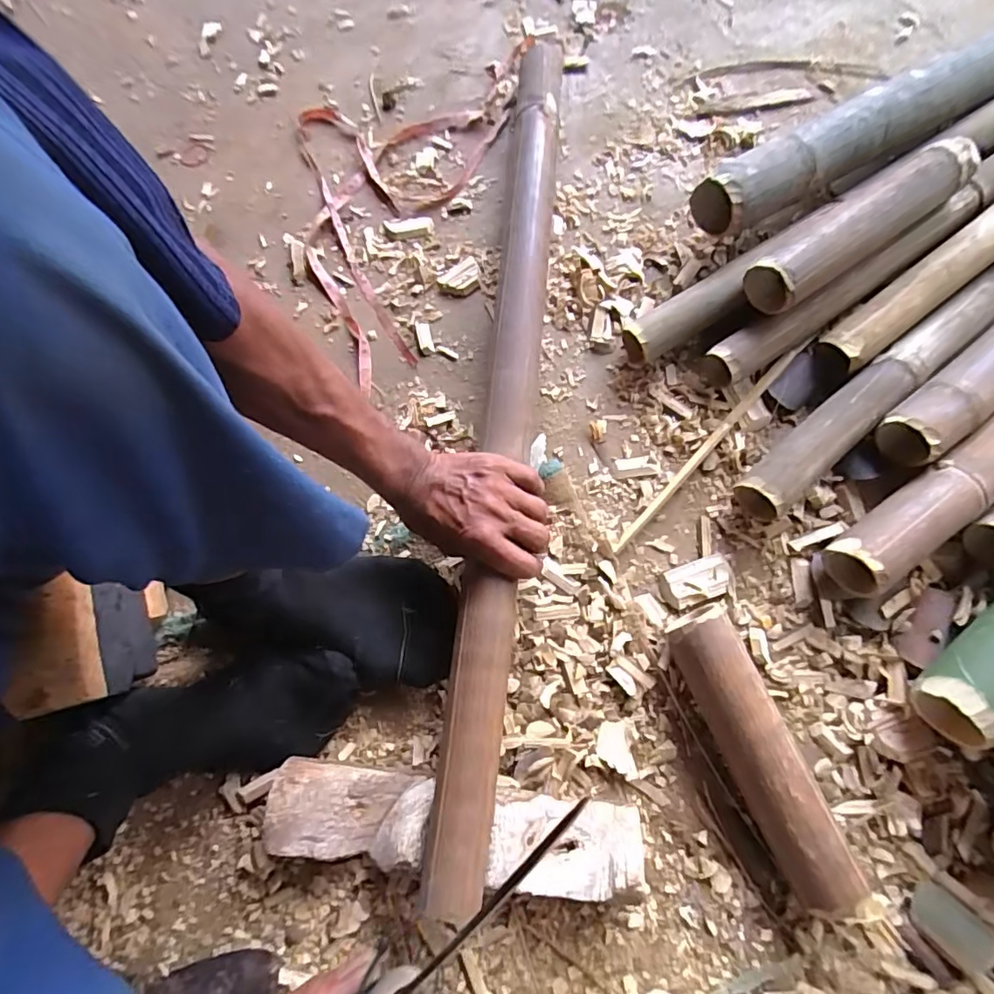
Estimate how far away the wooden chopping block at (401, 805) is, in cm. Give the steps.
Edge pixels: (264, 807), (644, 863)
Physical span: about 32.0 cm
Span in pixels = sqrt((644 - 264)^2 + (863 - 807)^2) = 384 px
Focal length: about 550 px
Depth = focal length * physical span / span in pixels = 550 * 32.0 / 384 = 45.8 cm
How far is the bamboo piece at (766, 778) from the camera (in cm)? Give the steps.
Edge pixels: (688, 614), (844, 918)
Physical span: about 29.0 cm
Span in pixels = sqrt((844 - 688)^2 + (918 - 614)^2) = 342 px
Depth = focal length * physical span / span in pixels = 550 * 29.0 / 342 = 46.6 cm
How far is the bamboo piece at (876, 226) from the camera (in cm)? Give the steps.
Edge pixels: (749, 303), (977, 147)
Physical span: about 27.6 cm
Span in pixels = sqrt((977 - 749)^2 + (303 - 147)^2) = 276 px
Depth = focal length * physical span / span in pixels = 550 * 27.6 / 276 = 55.0 cm
